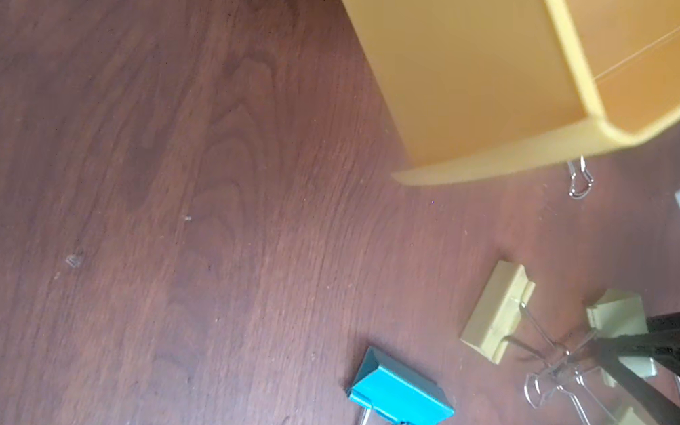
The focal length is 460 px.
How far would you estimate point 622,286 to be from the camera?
11.83 inches

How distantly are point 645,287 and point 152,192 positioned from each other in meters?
0.32

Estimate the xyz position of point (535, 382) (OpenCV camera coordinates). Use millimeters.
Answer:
(123, 99, 278)

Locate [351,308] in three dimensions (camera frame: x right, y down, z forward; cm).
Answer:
(0.8, 4.7, 24.3)

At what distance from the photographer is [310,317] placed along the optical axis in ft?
0.77

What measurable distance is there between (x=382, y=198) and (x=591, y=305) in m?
0.17

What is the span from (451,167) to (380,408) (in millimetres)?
170

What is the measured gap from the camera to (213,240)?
0.22m

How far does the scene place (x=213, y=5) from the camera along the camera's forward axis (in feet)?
0.72

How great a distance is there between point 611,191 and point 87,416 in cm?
32.0

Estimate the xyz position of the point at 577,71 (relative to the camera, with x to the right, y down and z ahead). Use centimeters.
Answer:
(3.7, -2.1, 6.7)

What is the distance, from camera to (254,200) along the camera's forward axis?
0.23m

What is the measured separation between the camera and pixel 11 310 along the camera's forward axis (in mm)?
200

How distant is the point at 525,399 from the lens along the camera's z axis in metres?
0.28

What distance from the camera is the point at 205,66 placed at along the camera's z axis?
0.721ft

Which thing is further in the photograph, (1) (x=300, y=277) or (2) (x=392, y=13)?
(1) (x=300, y=277)

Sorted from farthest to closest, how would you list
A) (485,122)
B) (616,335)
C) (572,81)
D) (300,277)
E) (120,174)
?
(616,335), (300,277), (120,174), (485,122), (572,81)

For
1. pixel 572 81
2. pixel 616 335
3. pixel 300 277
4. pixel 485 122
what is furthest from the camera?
pixel 616 335

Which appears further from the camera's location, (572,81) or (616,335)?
(616,335)

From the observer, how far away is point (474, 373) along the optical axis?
265 millimetres

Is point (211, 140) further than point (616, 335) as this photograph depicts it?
No

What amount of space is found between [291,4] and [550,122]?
0.618ft

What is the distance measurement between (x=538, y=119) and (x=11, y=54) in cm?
20.9
